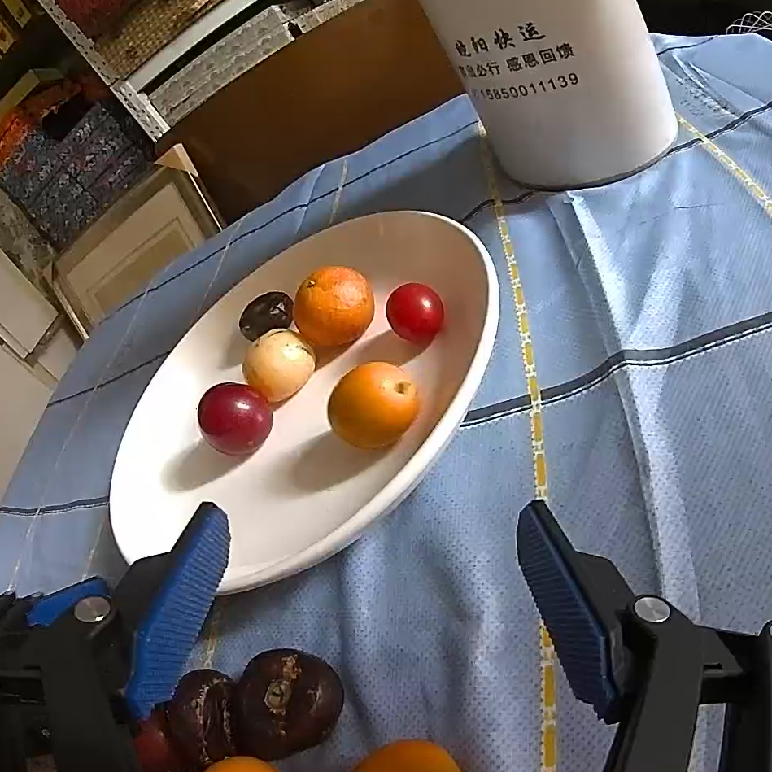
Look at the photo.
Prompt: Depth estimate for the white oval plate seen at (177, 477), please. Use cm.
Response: Looks like 29.5 cm.

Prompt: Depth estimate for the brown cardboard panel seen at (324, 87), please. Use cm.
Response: Looks like 96.7 cm.

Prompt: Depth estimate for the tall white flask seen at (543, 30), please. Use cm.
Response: Looks like 21.6 cm.

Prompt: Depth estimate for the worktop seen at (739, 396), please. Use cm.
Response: Looks like 15.3 cm.

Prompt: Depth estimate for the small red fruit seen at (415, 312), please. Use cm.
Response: Looks like 24.3 cm.

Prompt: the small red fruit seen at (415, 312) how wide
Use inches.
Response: 1.1 in

